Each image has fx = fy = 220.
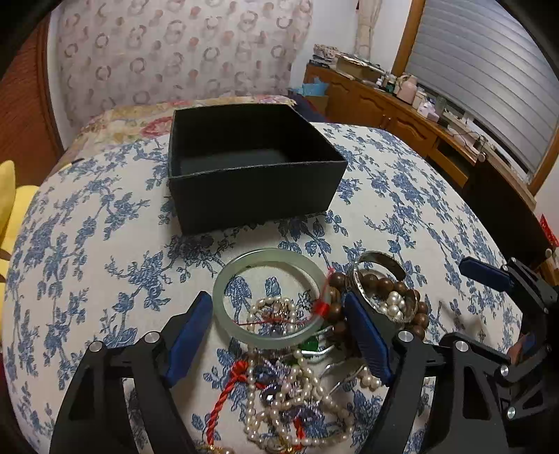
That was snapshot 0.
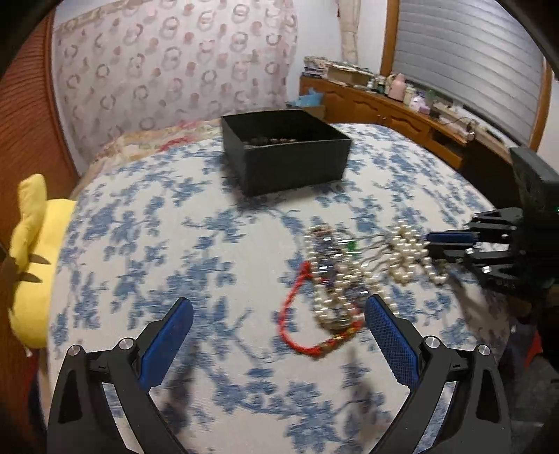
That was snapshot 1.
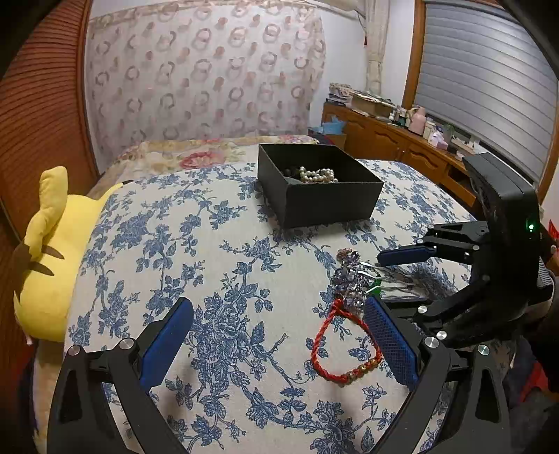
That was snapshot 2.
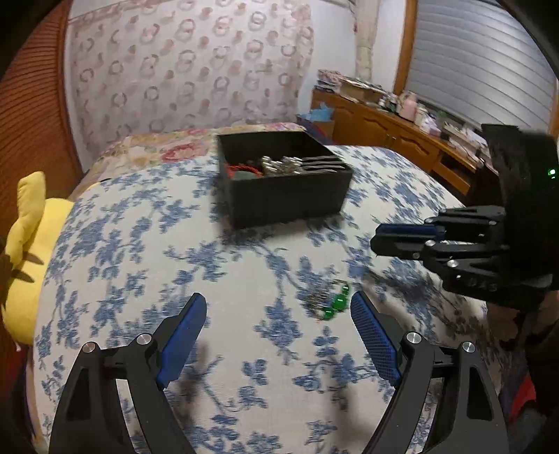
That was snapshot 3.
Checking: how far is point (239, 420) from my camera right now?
9.5cm
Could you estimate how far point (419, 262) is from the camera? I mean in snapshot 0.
17.9cm
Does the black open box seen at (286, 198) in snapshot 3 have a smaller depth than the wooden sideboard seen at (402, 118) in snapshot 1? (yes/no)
Yes
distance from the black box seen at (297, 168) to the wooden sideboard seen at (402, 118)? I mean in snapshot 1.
141.4cm
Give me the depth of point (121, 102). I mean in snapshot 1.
120.8cm
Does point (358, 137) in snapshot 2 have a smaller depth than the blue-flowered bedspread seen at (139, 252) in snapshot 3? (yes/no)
No
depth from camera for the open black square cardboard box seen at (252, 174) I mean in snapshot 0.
12.9cm
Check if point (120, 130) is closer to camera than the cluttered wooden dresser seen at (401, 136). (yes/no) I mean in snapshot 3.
No
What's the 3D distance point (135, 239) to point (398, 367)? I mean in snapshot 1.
22.6cm
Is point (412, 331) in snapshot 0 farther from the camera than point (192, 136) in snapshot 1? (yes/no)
No
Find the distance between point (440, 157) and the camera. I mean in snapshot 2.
102.5cm
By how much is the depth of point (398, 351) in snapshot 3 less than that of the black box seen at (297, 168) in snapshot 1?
15.1cm
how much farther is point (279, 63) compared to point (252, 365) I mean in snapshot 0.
142.9cm
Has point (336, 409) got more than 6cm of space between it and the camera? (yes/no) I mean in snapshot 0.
Yes
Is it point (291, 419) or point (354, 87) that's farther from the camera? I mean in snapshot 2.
Point (354, 87)
